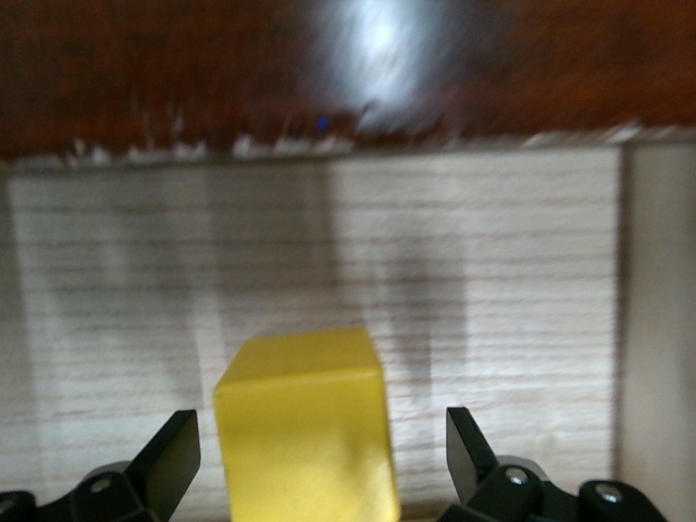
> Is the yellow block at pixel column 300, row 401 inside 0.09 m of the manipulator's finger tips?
yes
